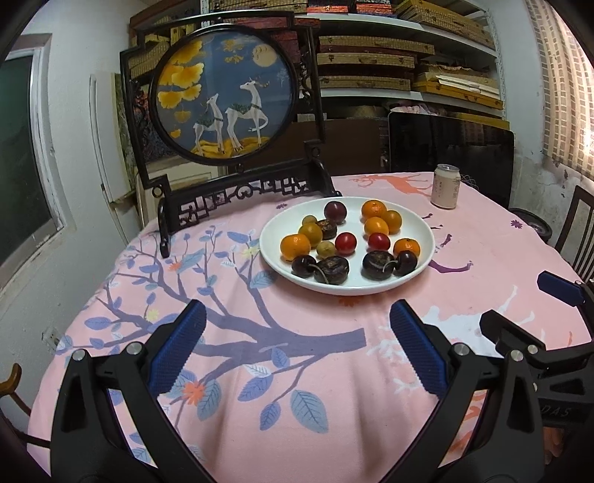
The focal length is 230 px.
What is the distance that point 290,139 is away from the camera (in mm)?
1131

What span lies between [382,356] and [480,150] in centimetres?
160.6

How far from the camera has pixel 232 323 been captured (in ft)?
0.779

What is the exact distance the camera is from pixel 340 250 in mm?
309

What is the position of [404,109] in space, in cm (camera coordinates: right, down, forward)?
(60.4, -70.8, 104.0)

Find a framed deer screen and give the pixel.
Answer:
[226, 96]

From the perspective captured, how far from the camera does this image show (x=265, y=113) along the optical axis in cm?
42.0

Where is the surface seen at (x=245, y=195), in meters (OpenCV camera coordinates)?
(-0.110, -0.087, 0.479)

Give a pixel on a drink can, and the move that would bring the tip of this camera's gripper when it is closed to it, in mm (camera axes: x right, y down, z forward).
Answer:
[445, 185], offset (318, -141, 274)

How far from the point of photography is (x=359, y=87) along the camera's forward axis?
98.9cm

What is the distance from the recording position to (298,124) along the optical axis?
1.097 metres

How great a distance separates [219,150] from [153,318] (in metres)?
0.325

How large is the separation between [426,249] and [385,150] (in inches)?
39.87

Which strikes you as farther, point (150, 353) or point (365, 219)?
point (365, 219)

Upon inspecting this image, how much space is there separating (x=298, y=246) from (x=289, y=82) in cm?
36.1

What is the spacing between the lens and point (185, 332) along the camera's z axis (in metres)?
0.085

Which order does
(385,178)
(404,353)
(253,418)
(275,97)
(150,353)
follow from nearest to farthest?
(150,353) → (253,418) → (404,353) → (275,97) → (385,178)

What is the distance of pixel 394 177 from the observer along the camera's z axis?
2.029 feet

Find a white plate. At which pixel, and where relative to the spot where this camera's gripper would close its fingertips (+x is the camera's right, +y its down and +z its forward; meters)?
[423, 230], offset (0.194, -0.043, 0.182)

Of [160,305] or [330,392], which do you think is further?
[160,305]
